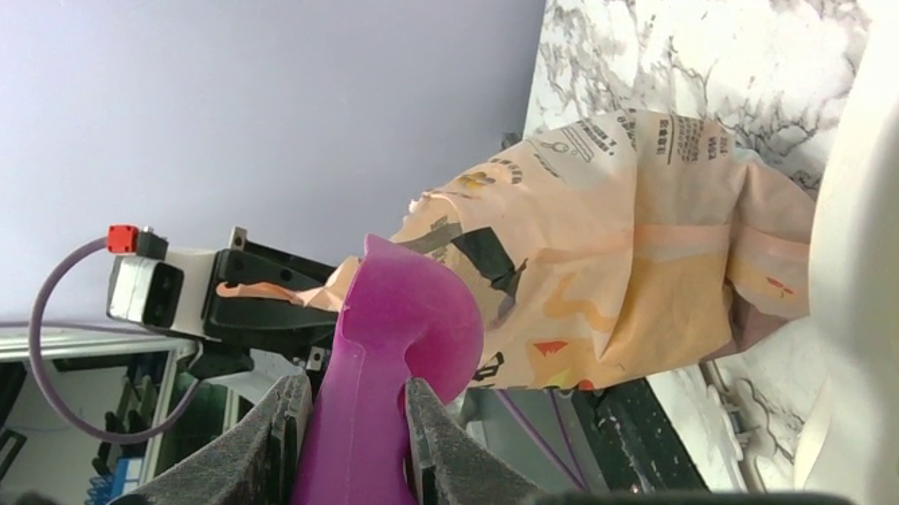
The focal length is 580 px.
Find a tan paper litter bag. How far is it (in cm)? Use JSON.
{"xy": [620, 235], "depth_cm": 26.3}
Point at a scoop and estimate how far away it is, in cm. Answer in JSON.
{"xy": [410, 325], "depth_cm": 17.5}
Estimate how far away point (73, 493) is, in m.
2.638
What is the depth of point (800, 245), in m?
0.257
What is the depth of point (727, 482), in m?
0.369
